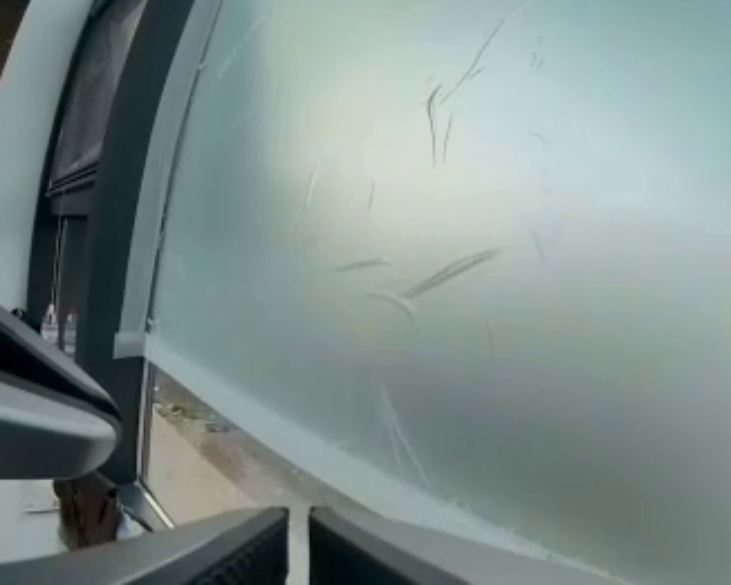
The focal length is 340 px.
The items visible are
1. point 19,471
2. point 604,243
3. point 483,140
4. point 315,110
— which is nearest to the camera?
point 19,471

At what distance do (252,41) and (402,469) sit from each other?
2.016 ft

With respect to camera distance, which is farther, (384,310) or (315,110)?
(315,110)

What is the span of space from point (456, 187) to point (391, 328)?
132 millimetres

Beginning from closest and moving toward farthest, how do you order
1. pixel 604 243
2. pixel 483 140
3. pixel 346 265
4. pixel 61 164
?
1. pixel 604 243
2. pixel 483 140
3. pixel 346 265
4. pixel 61 164

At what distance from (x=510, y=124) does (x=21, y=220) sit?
156.2 centimetres

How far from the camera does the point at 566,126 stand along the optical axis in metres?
0.25

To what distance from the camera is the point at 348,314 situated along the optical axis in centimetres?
32.7

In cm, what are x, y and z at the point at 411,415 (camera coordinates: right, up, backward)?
(4.2, -10.5, -28.3)

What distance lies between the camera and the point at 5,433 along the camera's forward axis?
0.05 m

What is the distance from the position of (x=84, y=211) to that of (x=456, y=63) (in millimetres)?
854

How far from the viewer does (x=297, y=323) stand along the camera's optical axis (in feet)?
1.18

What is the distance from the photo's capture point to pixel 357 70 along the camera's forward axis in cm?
35.1

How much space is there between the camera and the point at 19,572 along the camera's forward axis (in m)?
0.03

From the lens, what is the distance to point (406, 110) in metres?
0.32

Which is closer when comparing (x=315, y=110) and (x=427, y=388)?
(x=427, y=388)

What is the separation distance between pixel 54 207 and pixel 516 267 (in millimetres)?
1378

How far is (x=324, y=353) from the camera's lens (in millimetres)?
338

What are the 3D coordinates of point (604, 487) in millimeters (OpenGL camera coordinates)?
(180, -132, -204)

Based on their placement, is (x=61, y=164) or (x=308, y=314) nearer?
(x=308, y=314)

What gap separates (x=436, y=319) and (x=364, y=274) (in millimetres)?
81

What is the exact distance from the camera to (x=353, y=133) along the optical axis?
1.134ft

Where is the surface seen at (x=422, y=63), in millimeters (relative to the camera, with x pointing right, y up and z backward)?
(62, 223, -312)
